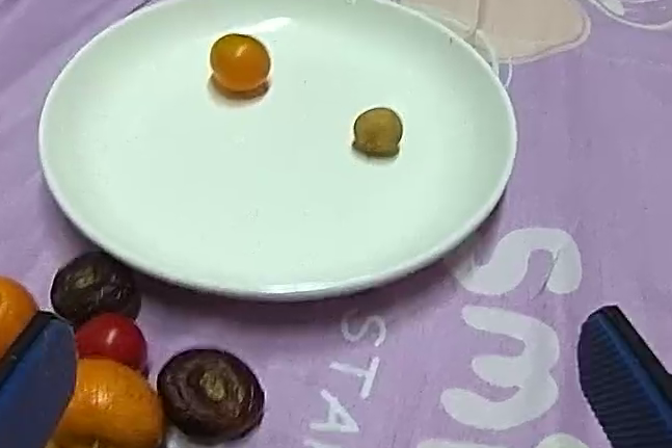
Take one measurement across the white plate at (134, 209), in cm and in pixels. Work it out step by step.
Physical size: about 24.8 cm
Edges: (37, 141), (516, 141)
Size in the image = 516 - 37 = 479 px
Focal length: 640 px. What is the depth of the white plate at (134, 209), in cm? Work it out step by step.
Distance from the camera = focal length * physical size / size in the image = 640 * 24.8 / 479 = 33.1 cm
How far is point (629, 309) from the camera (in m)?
0.277
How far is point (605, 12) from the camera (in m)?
0.498
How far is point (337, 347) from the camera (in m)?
0.266
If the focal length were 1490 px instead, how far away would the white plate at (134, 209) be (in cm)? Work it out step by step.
Distance from the camera = focal length * physical size / size in the image = 1490 * 24.8 / 479 = 77.1 cm
